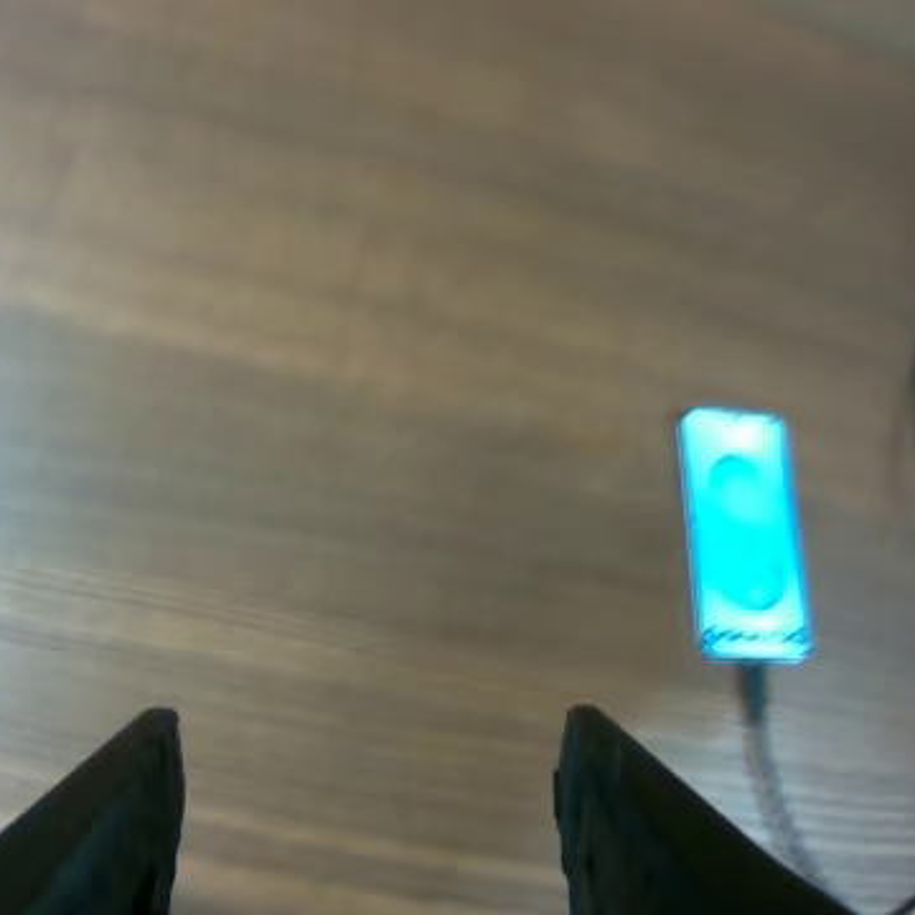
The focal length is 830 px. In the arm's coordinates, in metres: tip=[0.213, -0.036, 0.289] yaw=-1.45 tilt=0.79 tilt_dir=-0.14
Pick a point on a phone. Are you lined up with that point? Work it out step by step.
Phone: pixel (745, 550)
Where the gripper would land, going straight down: (204, 721)
Gap right in the picture ≈ 0.300 m
Gap up in the picture ≈ 0.098 m
Picture right, in the arm's axes = (cos(yaw), sin(yaw)) = (cos(-1.45), sin(-1.45)) = (0.121, -0.993)
Picture up, in the arm's axes = (-sin(yaw), cos(yaw)) = (0.993, 0.121)
Move = gap right × picture right + gap up × picture up = 0.300 × (0.121, -0.993) + 0.098 × (0.993, 0.121) = (0.134, -0.286) m
Goal = tip + move = (0.213, -0.036) + (0.134, -0.286) = (0.347, -0.322) m
Length of the move = √(0.134² + (-0.286)²) = 0.316 m
Lined up (within 0.02 m)? 0.316 ≥ 0.02, so no
